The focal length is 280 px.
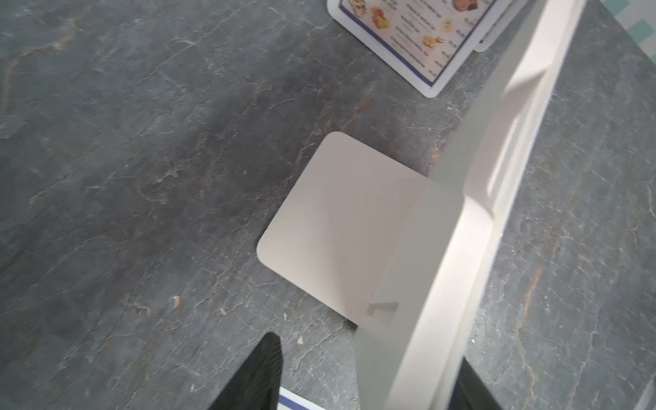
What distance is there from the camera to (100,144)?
0.27 meters

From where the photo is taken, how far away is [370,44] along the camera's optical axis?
0.33m

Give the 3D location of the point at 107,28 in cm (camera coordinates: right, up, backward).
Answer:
(-22.4, 17.0, -29.6)

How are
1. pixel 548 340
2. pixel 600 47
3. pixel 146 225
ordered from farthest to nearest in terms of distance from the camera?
1. pixel 600 47
2. pixel 548 340
3. pixel 146 225

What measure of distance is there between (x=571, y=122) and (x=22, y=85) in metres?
0.62

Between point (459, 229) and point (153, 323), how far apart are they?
10.44 inches

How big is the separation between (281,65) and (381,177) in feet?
0.54

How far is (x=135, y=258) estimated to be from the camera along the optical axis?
25.6 centimetres

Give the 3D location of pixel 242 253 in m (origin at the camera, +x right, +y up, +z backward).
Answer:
(-0.078, -0.042, -0.268)

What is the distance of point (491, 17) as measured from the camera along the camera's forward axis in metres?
0.24

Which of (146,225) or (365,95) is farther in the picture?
(365,95)

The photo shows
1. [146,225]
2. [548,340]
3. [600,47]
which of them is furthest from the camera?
[600,47]

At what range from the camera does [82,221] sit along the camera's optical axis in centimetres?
25.7

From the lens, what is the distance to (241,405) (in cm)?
6.9

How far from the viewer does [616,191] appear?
335 millimetres

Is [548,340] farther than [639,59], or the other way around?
[639,59]

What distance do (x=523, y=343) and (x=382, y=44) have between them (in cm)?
34.7

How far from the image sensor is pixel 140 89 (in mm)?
288

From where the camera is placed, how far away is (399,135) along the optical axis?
313 millimetres

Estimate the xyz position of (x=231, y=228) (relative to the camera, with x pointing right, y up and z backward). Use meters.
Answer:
(-0.089, -0.020, -0.271)

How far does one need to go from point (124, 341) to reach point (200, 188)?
0.426ft

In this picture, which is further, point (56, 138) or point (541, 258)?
point (541, 258)

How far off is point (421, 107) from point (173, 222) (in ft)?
0.95
